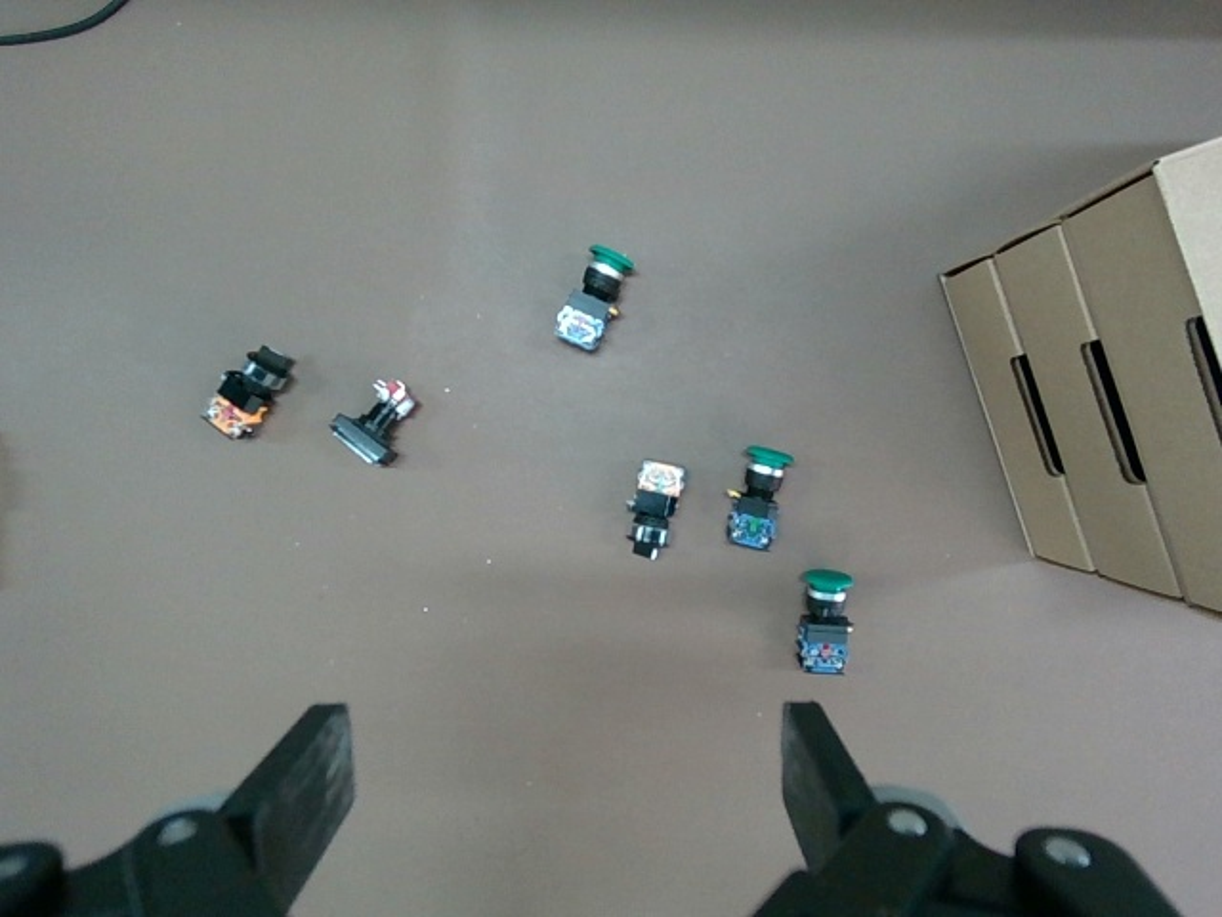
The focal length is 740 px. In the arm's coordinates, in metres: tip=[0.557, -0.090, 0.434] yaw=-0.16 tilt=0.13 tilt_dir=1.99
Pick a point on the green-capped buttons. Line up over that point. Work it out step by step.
Green-capped buttons: pixel (764, 497)
Spot straight below the gripper: (634, 531)
Error right in the picture ≈ 0.102 m
Error up in the picture ≈ 0.025 m
Picture right, in the arm's axes = (cos(yaw), sin(yaw)) = (cos(-0.16), sin(-0.16)) = (0.987, -0.159)
Picture up, in the arm's axes = (-sin(yaw), cos(yaw)) = (0.159, 0.987)
Move = error right * picture right + error up * picture up = 0.102 * (0.987, -0.159) + 0.025 * (0.159, 0.987) = (0.105, 0.008) m
Target = tip + move = (0.557, -0.090) + (0.105, 0.008) = (0.662, -0.082) m
Length of the move = sqrt(0.105^2 + 0.008^2) = 0.105 m
Lined up to begin with (within 0.02 m)? 0.105 >= 0.02, so no
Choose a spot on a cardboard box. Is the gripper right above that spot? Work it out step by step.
Cardboard box: pixel (1117, 402)
Spot straight below the gripper: (634, 531)
Error right in the picture ≈ 0.285 m
Error up in the picture ≈ 0.086 m
Picture right, in the arm's axes = (cos(yaw), sin(yaw)) = (cos(-0.16), sin(-0.16)) = (0.987, -0.159)
Picture up, in the arm's axes = (-sin(yaw), cos(yaw)) = (0.159, 0.987)
Move = error right * picture right + error up * picture up = 0.285 * (0.987, -0.159) + 0.086 * (0.159, 0.987) = (0.295, 0.040) m
Target = tip + move = (0.557, -0.090) + (0.295, 0.040) = (0.852, -0.050) m
Length of the move = sqrt(0.295^2 + 0.040^2) = 0.298 m
Lined up (within 0.02 m)? 0.298 >= 0.02, so no
